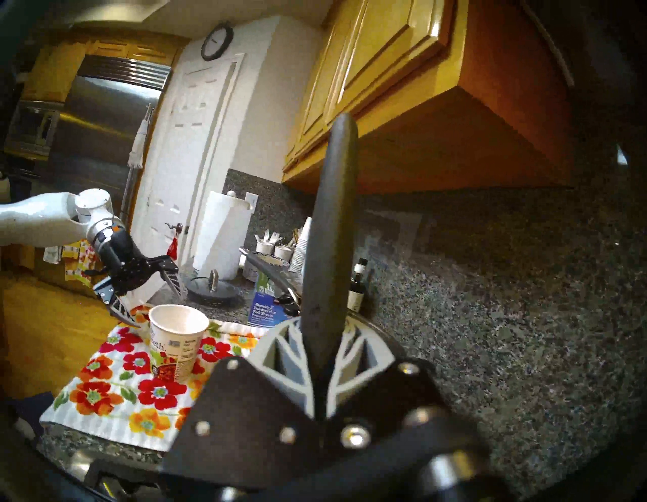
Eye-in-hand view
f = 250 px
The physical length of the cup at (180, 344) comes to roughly 11.6 cm.
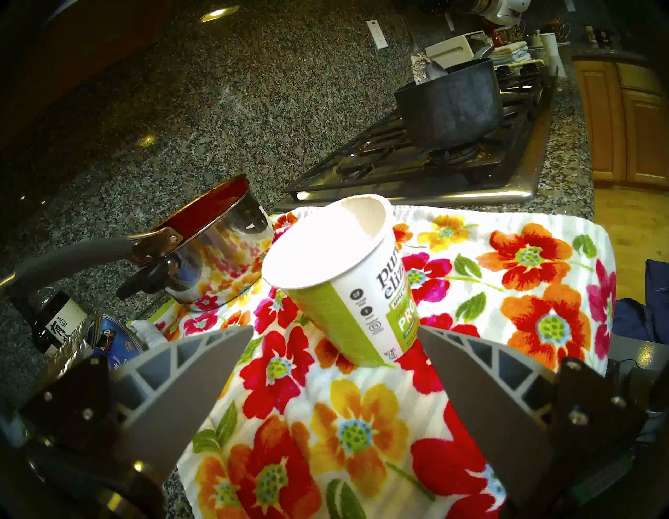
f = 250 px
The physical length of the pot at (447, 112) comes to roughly 13.6 cm.
